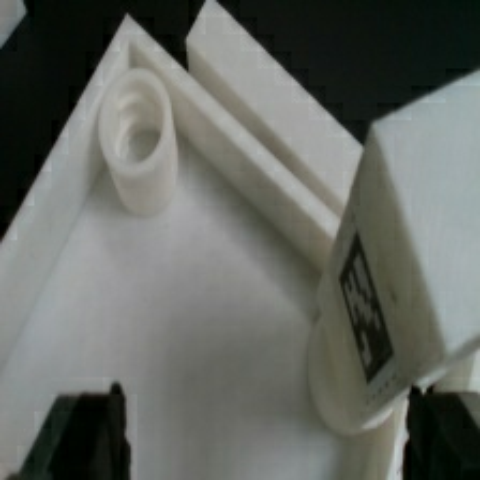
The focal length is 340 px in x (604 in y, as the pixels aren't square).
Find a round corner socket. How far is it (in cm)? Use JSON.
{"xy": [136, 121], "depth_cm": 16.9}
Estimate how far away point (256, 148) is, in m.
0.156
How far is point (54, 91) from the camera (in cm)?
18.7
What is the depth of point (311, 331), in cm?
16.2
